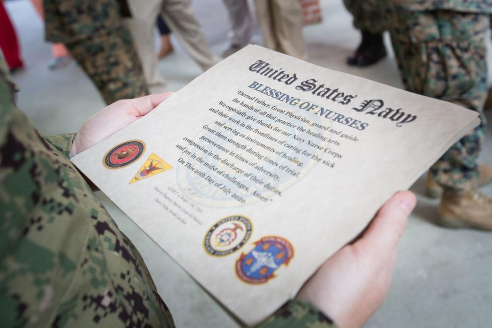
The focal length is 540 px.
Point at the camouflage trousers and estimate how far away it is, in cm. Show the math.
Position in the image: (445, 76)
Endpoints: (432, 11), (469, 189)
Apparent size = √((469 - 432)² + (189 - 11)²) = 182 px
Real size ≈ 58.0 cm
Distance from the camera = focal length × real size / apparent size = 540 × 58.0 / 182 = 172.1 cm
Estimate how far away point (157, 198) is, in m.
1.040
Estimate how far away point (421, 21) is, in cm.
164.7
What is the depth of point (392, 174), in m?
0.956
